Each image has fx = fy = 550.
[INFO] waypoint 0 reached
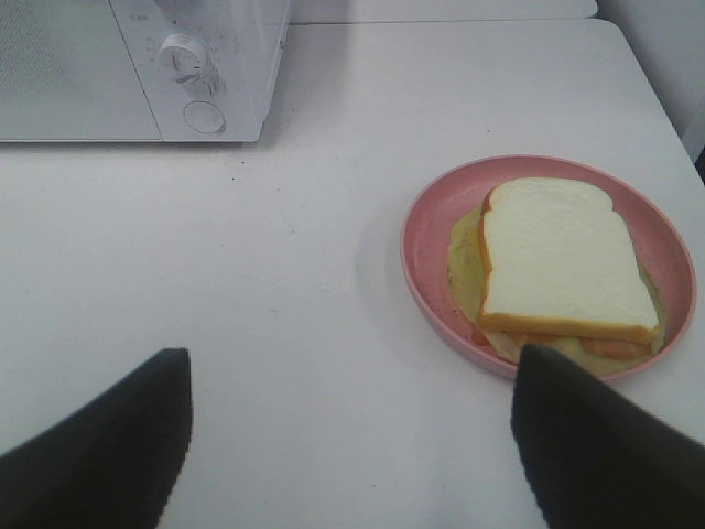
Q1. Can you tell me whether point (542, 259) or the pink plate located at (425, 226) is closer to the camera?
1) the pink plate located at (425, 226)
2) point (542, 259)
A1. 2) point (542, 259)

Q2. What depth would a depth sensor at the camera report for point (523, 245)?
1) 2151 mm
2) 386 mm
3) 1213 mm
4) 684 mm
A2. 2) 386 mm

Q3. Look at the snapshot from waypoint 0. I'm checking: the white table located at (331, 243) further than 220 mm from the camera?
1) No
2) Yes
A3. 2) Yes

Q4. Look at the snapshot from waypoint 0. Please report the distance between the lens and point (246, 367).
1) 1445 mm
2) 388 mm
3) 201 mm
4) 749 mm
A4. 2) 388 mm

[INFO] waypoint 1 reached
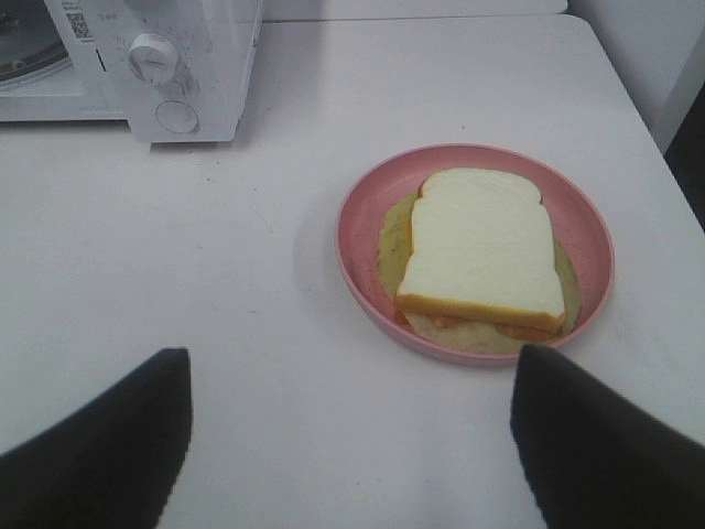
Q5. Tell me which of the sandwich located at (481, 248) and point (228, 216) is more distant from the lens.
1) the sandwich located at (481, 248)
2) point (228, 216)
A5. 2) point (228, 216)

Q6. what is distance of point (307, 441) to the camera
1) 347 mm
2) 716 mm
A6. 1) 347 mm

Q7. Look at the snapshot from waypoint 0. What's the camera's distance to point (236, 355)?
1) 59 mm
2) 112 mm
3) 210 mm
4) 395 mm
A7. 4) 395 mm

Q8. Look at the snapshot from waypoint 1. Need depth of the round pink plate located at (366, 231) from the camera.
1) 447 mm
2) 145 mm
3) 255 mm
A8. 1) 447 mm

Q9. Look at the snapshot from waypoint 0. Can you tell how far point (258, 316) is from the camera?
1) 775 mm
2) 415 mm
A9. 2) 415 mm

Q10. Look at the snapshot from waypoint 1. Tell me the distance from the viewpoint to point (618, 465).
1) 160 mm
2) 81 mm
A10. 2) 81 mm

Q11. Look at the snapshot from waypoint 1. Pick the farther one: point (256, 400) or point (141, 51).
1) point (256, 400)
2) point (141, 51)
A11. 2) point (141, 51)

